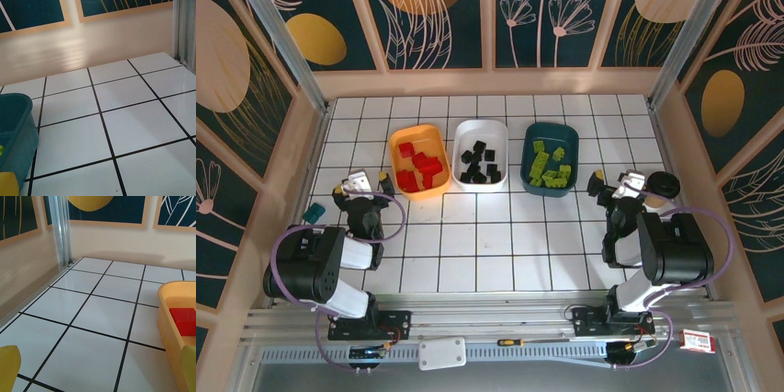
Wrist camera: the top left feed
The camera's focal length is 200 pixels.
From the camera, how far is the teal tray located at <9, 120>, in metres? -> 0.306 m
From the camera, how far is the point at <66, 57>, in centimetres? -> 49.4 cm
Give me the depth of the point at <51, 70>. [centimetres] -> 50.3 cm
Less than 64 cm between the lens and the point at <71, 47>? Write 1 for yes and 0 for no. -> 1
